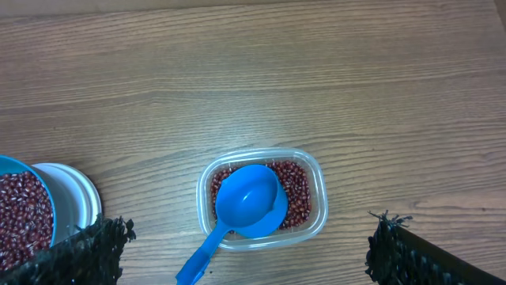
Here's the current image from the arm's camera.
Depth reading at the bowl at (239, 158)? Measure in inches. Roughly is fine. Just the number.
13
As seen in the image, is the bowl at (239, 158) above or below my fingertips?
above
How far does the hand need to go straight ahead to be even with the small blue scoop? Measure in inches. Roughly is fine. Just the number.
6
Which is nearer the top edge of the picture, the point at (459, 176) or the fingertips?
the point at (459, 176)
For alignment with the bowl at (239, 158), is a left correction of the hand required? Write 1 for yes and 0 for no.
1
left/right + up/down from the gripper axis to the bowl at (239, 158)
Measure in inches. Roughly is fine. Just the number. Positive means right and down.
(-1, 3)
